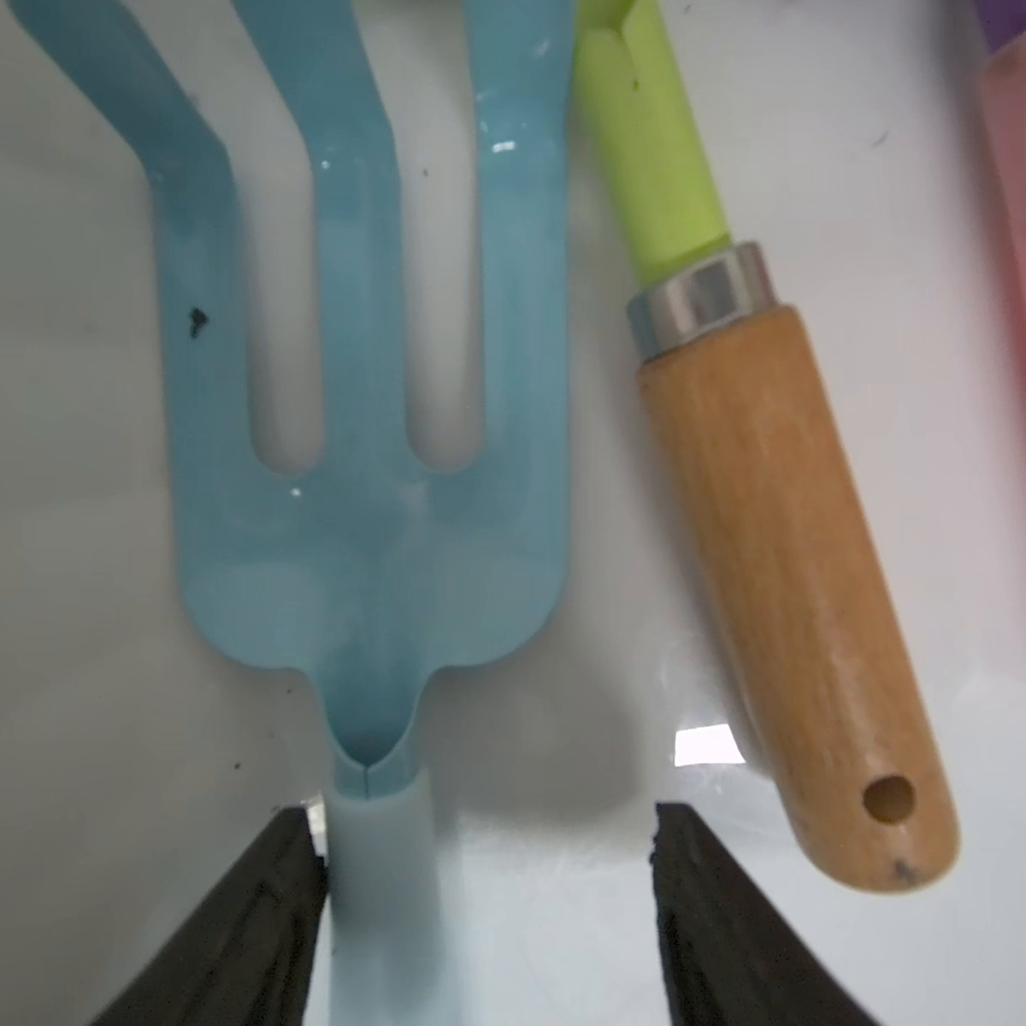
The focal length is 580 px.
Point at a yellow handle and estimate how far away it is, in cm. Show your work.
Location: (736, 400)
Opposite edges: (714, 334), (898, 890)
Apparent size = √((898 - 714)² + (890 - 334)²) = 586 px
Real size ≈ 7.9 cm
Depth = focal length · real size / apparent size = 580 · 7.9 / 586 = 7.8 cm
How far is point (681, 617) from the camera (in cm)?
10.1
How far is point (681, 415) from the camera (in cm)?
7.7
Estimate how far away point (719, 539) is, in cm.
7.9
